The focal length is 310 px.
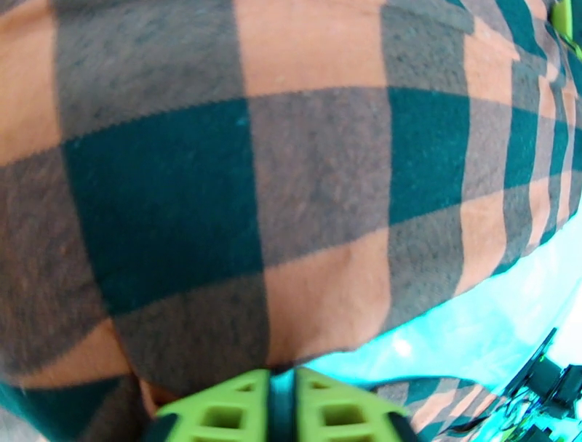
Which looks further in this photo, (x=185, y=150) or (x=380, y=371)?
(x=380, y=371)

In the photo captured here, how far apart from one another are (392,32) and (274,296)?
3.19 inches

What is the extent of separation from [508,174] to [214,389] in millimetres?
138

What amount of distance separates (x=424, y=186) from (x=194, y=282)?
0.229ft

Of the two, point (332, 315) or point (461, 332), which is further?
point (461, 332)

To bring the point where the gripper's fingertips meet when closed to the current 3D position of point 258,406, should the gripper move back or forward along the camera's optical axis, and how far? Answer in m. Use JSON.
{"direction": "back", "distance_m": 0.024}

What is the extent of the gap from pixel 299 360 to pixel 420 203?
0.060 meters

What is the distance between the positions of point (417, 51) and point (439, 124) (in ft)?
0.080

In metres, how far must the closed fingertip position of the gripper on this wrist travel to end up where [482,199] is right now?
0.096

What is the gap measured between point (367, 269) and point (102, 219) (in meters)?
0.070

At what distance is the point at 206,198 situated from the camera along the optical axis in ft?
0.209

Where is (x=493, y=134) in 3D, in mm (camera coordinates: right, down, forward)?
(83, -36, 93)

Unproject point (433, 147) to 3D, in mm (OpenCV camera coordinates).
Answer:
(46, -24, 82)

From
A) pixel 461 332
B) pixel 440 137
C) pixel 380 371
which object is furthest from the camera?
pixel 461 332

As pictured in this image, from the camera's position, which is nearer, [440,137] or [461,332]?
[440,137]

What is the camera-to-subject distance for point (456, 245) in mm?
98

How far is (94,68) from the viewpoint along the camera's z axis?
0.156ft

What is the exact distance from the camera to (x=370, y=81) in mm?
69

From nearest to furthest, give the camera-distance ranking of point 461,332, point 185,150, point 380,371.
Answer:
1. point 185,150
2. point 380,371
3. point 461,332

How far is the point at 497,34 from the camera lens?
85 mm

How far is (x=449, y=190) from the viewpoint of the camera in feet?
0.295

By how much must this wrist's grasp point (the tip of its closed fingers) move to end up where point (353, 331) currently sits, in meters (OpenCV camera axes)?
(0.020, -0.016, 0.001)

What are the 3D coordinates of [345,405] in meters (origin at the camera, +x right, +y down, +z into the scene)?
(0.016, 0.046, 0.068)

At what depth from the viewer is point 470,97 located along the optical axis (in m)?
0.083

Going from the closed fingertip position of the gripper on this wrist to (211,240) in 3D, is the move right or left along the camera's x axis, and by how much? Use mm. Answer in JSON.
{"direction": "left", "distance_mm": 18}

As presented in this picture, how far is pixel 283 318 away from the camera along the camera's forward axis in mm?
79

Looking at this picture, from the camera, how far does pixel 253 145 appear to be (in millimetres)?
65
